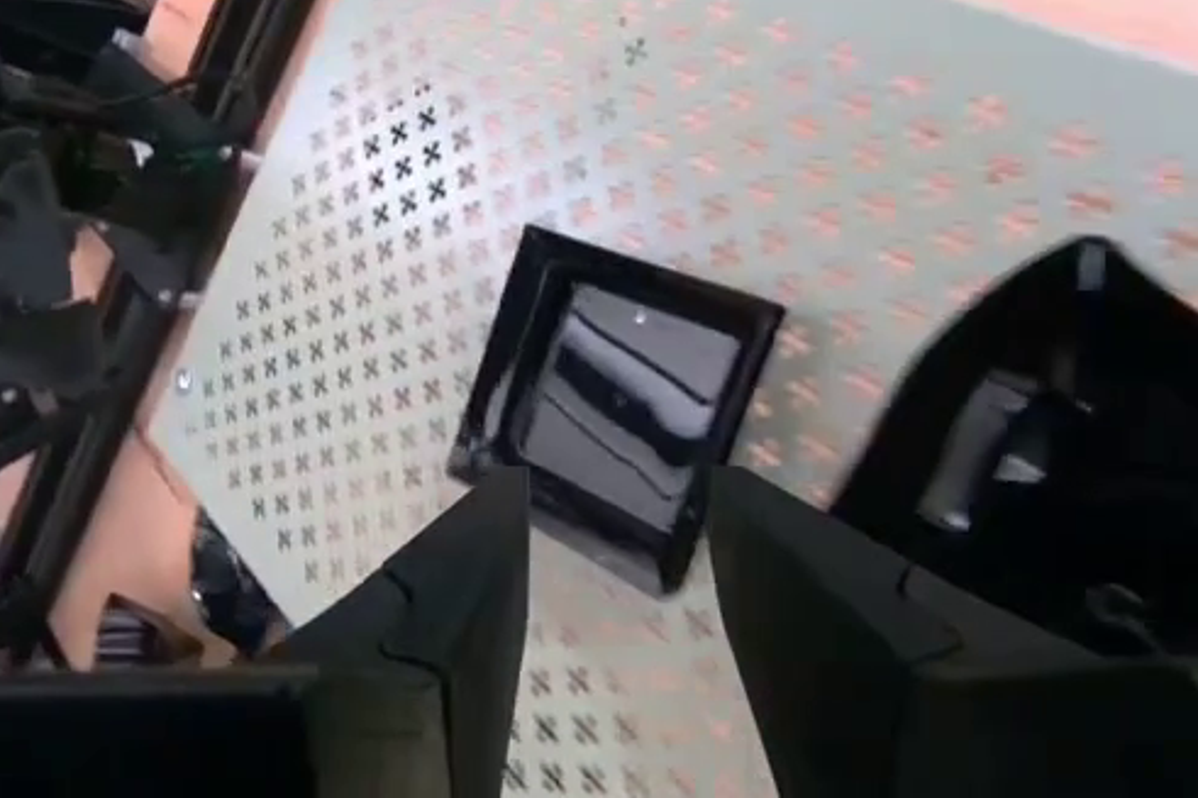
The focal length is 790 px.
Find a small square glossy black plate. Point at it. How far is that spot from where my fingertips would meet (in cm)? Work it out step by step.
Where the fingertips would meet: at (630, 495), depth ≈ 10.9 cm
Small square glossy black plate: at (628, 345), depth ≈ 17.4 cm
Ahead = object depth - fingertip depth = 17.4 - 10.9 = 6.5 cm
Right of the fingertips ≈ 0.6 cm
Down from the fingertips ≈ -2.2 cm
Total distance = sqrt(ahead^2 + right^2 + down^2) = sqrt(6.5^2 + 0.6^2 + (-2.2)^2) = 6.9 cm
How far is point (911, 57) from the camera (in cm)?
15.7
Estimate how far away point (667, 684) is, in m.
0.176
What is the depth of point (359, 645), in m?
0.060
